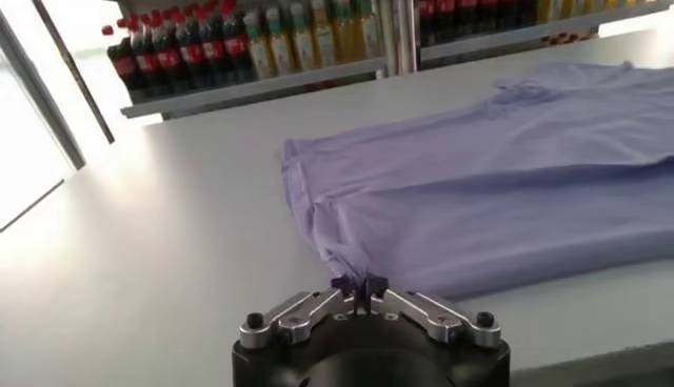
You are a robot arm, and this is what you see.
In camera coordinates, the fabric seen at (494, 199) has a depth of 28.7 cm.
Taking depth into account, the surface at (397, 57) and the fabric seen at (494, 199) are 91.7 cm apart.
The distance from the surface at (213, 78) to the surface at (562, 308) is 118.9 cm.
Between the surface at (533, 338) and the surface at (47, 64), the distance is 222.7 cm.
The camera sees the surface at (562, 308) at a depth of 20.7 cm.
